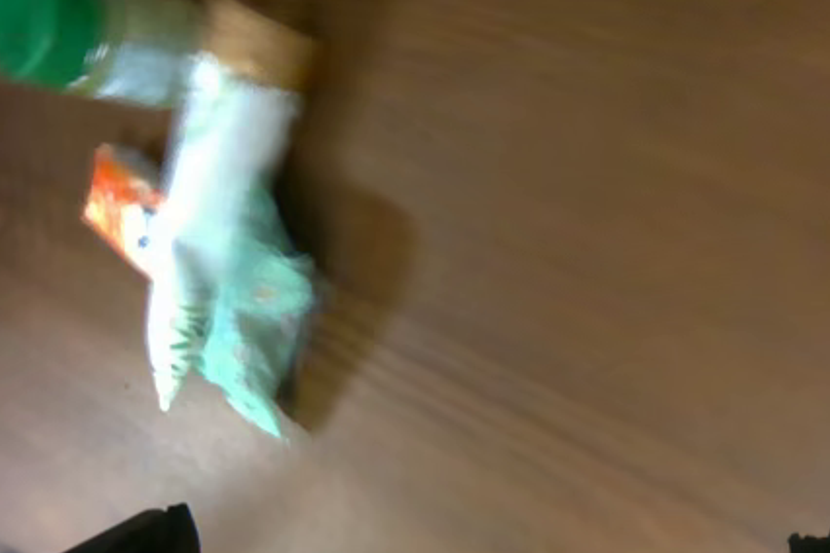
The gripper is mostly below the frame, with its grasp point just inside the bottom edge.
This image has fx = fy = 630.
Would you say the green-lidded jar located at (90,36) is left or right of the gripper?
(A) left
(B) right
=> A
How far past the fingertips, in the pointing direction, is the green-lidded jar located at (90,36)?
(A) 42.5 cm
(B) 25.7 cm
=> B
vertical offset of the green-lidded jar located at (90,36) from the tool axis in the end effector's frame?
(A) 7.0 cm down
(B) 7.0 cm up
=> B
